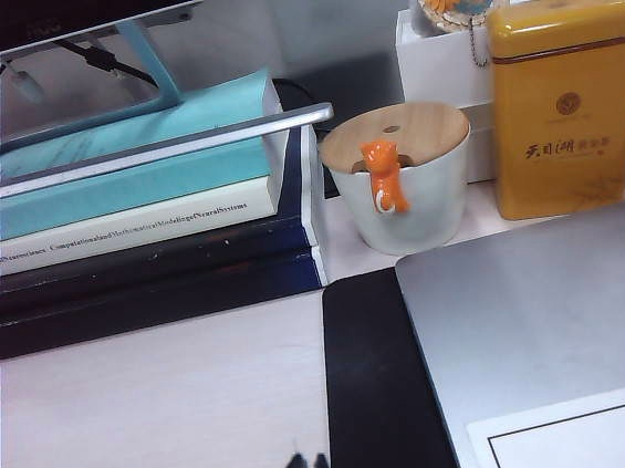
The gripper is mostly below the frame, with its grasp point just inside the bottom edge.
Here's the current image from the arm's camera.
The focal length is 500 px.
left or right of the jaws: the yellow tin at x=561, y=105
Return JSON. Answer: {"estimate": "right"}
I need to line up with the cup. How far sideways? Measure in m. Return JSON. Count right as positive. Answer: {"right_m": 0.028}
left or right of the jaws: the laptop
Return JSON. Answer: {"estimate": "right"}
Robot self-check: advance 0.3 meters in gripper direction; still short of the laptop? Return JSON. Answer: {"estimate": false}
